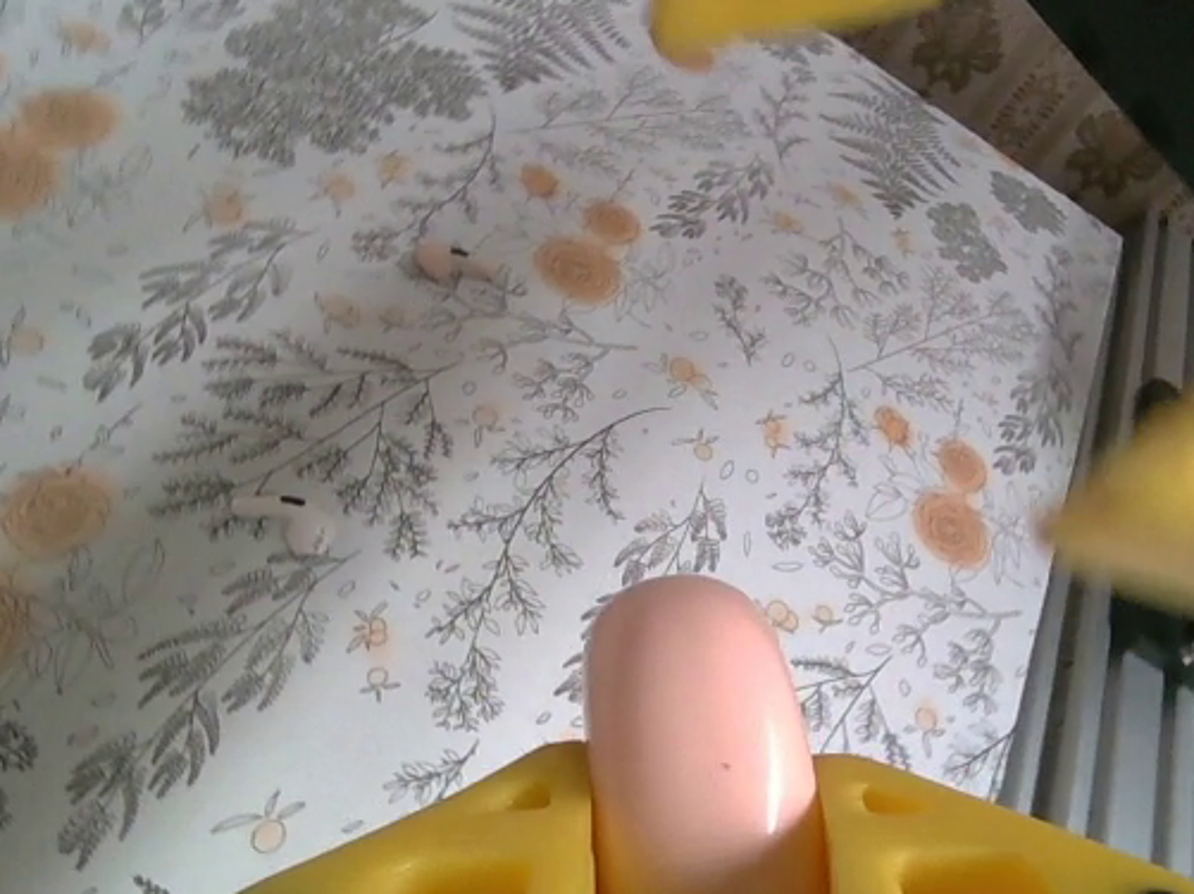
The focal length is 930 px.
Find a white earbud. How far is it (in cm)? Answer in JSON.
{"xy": [308, 528], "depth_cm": 29.0}
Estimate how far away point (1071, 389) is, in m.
0.516
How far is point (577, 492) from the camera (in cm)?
34.9
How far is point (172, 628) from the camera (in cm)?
26.6
